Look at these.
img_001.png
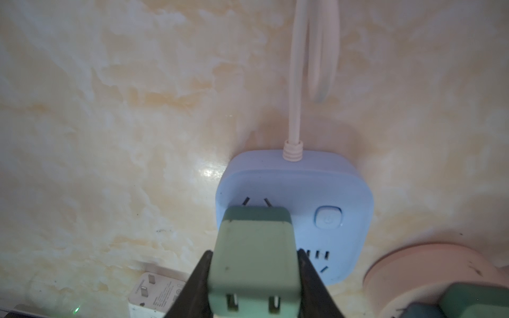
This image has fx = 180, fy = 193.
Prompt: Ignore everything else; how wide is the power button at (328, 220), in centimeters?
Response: 1.7 cm

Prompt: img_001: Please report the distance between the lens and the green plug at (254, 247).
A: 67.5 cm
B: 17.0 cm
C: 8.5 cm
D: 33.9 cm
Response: C

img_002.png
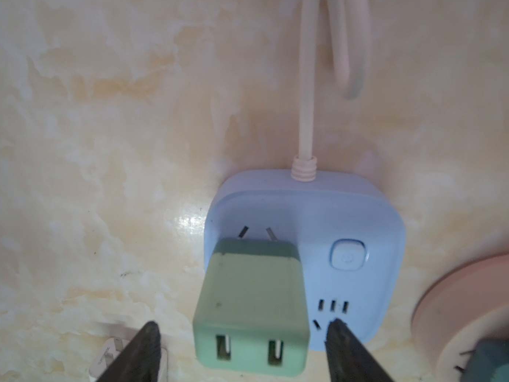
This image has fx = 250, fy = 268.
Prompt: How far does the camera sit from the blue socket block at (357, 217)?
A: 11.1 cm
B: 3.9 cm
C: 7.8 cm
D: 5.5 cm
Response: A

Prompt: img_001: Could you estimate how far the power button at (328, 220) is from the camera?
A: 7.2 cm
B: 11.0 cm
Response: B

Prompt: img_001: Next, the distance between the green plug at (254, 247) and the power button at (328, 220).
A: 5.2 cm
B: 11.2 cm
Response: A

